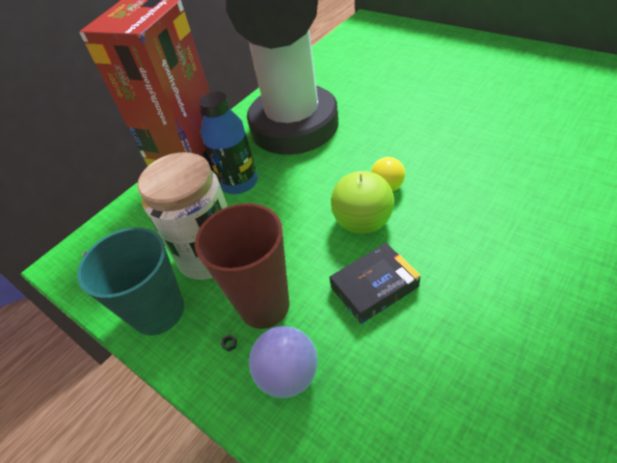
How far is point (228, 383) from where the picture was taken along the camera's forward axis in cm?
39.3

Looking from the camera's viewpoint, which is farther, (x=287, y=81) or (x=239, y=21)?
(x=287, y=81)

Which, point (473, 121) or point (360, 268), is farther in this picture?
point (473, 121)

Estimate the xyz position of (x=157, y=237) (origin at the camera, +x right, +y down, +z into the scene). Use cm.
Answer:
(-13.5, 0.6, 40.1)

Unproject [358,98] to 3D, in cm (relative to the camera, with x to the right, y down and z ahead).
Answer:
(7.3, -19.5, 65.8)

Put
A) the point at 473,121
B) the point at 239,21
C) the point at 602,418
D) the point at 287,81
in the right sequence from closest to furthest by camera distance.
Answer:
the point at 602,418 < the point at 239,21 < the point at 287,81 < the point at 473,121

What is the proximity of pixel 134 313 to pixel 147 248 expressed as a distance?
0.215 ft

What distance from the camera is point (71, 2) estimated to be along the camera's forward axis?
744mm

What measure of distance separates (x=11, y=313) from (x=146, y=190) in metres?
1.15

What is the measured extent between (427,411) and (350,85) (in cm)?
49.3

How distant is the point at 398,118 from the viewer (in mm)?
615

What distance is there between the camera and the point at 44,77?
755mm

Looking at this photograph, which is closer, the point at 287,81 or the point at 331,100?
the point at 287,81

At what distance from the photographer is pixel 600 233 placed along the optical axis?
0.45 meters

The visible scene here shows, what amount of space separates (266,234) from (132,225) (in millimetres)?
225

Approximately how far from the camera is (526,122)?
575 mm

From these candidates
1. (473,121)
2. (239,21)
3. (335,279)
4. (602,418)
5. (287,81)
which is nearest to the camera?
(602,418)

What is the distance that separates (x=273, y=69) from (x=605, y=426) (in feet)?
1.54

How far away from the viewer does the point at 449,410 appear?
0.36 m

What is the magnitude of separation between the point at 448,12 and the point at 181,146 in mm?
536

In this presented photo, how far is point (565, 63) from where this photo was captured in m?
0.65

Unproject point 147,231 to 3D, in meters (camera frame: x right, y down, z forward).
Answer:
(-0.147, 0.000, 0.408)

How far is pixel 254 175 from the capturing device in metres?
0.56
